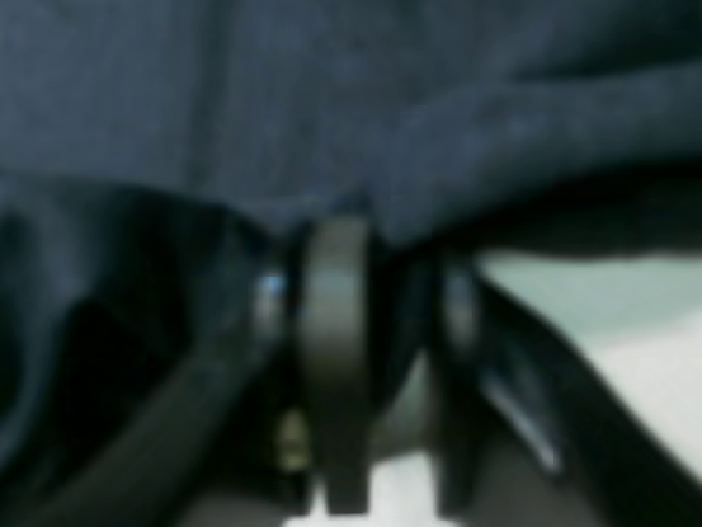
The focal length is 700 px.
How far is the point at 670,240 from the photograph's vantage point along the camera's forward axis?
102 millimetres

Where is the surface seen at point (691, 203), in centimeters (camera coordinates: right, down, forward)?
(5.0, -0.9, 10.0)

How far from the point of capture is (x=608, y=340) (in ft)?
0.347

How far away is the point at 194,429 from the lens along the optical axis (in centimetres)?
7.4

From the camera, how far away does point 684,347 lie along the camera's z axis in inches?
3.98

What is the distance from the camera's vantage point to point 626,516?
0.191 ft

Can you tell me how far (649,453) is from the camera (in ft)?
0.216

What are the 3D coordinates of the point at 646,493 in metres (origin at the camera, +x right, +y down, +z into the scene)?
(0.027, 0.021, 0.061)

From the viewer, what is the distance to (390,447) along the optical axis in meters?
0.130

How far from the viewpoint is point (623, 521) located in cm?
5.7

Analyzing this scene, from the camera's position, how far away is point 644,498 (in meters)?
0.060
